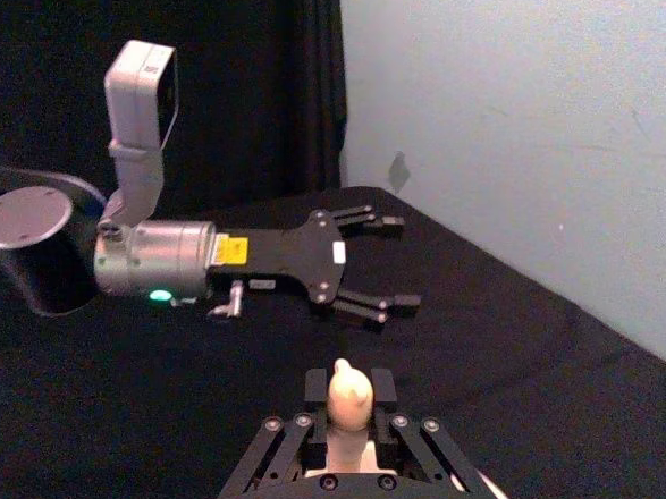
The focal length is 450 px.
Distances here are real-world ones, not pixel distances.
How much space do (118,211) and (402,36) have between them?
0.55m

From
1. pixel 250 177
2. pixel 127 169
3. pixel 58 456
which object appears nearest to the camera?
pixel 127 169

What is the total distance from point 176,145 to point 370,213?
591 millimetres

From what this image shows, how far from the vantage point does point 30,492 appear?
0.29 m

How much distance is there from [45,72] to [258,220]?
1.349ft

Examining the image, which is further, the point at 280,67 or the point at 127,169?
the point at 280,67

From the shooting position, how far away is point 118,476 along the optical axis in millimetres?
304

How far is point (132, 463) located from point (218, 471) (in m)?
0.06

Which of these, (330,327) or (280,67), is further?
(280,67)

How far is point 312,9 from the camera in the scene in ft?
2.62

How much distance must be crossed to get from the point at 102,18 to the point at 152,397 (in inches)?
24.91

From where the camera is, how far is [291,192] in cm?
97.1

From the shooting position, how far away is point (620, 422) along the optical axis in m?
0.35

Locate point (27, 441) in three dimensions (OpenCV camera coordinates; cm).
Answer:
(-22.5, 14.2, 32.6)

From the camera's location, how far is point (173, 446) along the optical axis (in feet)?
1.08

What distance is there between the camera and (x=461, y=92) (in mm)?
582

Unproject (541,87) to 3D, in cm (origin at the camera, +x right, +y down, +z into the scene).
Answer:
(22.1, -17.1, 46.9)

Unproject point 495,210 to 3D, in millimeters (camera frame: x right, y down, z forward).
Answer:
(208, -50, 574)

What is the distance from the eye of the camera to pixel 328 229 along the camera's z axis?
1.105ft

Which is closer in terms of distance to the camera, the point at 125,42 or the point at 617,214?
the point at 617,214

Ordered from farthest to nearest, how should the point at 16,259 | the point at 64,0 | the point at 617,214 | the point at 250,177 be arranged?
1. the point at 250,177
2. the point at 64,0
3. the point at 617,214
4. the point at 16,259

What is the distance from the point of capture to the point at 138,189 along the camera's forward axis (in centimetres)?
25.7

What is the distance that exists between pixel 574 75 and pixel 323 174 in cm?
57.0
